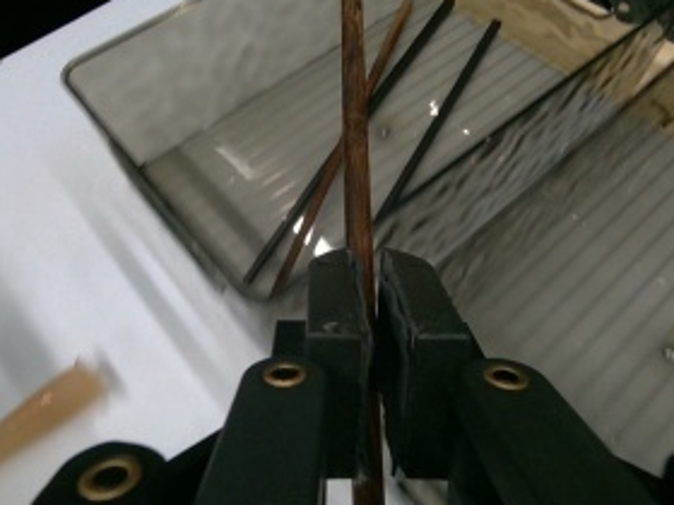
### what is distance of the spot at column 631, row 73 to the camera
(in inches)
About 10.6 in

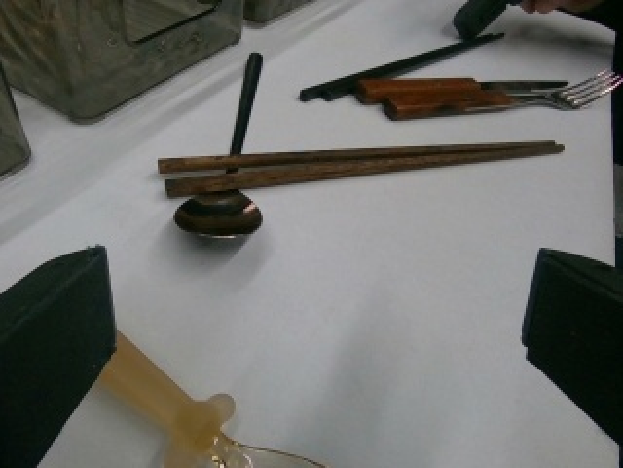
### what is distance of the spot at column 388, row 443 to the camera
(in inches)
About 5.5 in

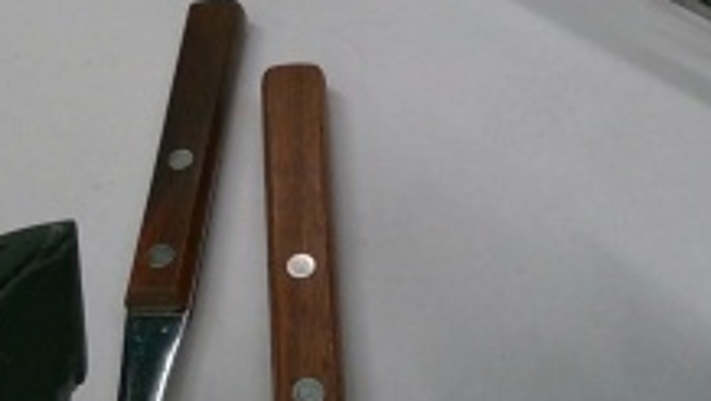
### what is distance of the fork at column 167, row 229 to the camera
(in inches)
About 6.0 in

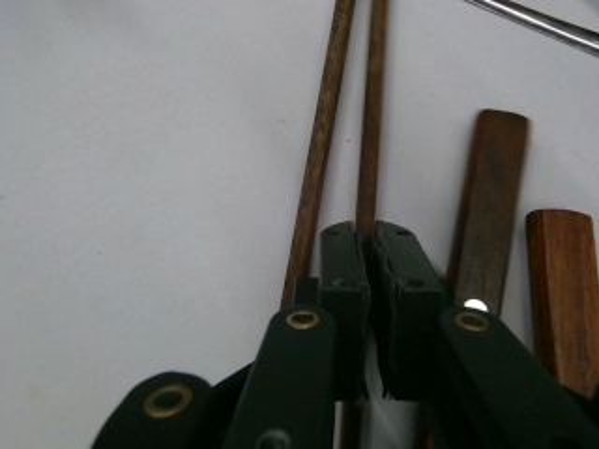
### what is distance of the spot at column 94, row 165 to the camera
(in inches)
About 5.1 in

